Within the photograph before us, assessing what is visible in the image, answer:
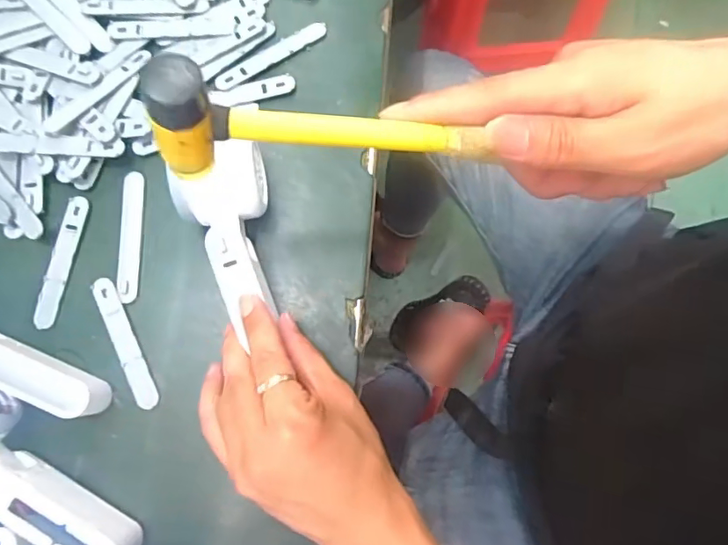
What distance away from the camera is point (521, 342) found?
19.55 inches

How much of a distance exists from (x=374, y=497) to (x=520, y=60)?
0.969 metres

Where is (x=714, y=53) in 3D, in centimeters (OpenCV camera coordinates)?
(15.5, -9.7, 23.1)

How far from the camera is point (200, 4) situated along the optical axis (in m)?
0.405

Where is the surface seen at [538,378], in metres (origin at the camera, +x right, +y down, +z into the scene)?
(0.151, 0.091, 0.451)

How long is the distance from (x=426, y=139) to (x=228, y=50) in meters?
0.232

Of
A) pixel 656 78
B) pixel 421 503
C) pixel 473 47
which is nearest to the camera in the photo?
pixel 656 78

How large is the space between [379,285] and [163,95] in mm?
910

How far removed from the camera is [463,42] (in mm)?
1053

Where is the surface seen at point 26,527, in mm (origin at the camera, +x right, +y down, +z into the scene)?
(-195, 147, 302)

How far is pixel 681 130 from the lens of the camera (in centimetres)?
21.8

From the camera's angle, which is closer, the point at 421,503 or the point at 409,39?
the point at 421,503

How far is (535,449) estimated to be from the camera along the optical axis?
40.9 centimetres

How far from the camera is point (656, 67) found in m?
0.219

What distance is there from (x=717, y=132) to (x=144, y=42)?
0.379m

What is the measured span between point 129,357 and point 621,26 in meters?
1.283

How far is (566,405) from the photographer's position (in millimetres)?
402

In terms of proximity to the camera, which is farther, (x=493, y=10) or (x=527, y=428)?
(x=493, y=10)

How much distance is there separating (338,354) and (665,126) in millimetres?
228

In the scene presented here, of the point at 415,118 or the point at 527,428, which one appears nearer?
the point at 415,118

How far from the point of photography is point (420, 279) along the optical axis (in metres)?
1.094

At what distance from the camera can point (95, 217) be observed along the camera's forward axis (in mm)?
374

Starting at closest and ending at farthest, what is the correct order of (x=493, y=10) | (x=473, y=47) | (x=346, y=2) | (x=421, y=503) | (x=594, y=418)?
(x=594, y=418) < (x=346, y=2) < (x=421, y=503) < (x=473, y=47) < (x=493, y=10)
